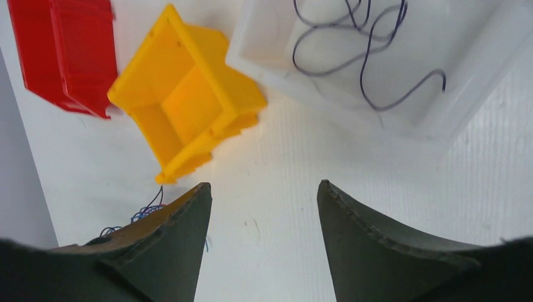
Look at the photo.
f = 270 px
[request] Give the straight-line distance between the yellow bin @ [191, 102] and the tool tip. Answer in cm.
[reply] about 23.6 centimetres
[request] In this picture, the red bin @ [61, 27] is left of the gripper or right?
[reply] left
[request] Would a 50 centimetres advance of the TCP along its approach vector fall short of the red bin @ [61, 27]?
[reply] no
[request] Tell me how far the end effector's fingertips are from the white bin @ [463, 37]. Answer in cm.
[reply] about 19.5 centimetres
